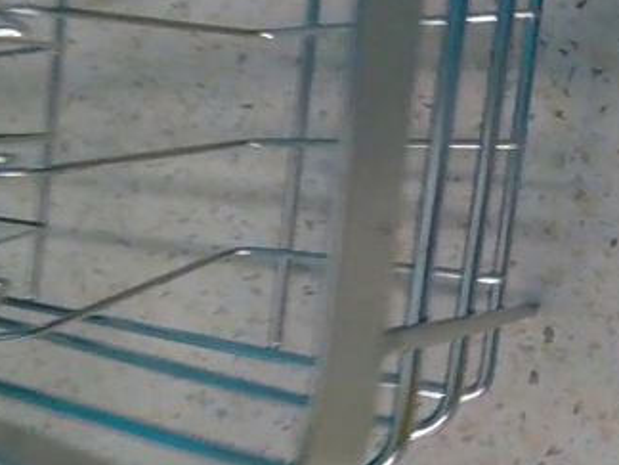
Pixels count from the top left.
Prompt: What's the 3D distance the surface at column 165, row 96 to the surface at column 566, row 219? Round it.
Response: As the crow flies, the surface at column 165, row 96 to the surface at column 566, row 219 is 16 centimeters.

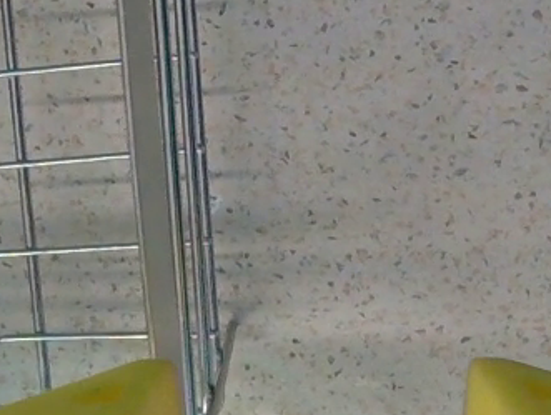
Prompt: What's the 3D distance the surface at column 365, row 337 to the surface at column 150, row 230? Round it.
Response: As the crow flies, the surface at column 365, row 337 to the surface at column 150, row 230 is 13 centimeters.

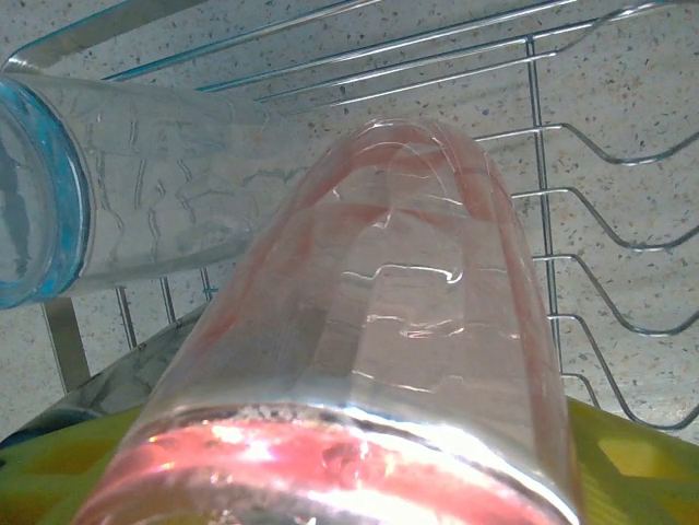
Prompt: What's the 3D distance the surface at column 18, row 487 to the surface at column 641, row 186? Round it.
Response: As the crow flies, the surface at column 18, row 487 to the surface at column 641, row 186 is 26 centimeters.

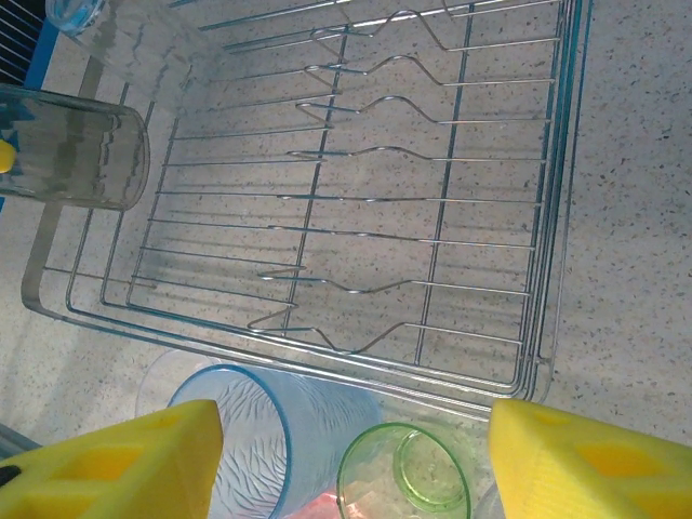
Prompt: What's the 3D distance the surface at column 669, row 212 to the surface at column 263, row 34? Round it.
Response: As the crow flies, the surface at column 669, row 212 to the surface at column 263, row 34 is 41 centimeters.

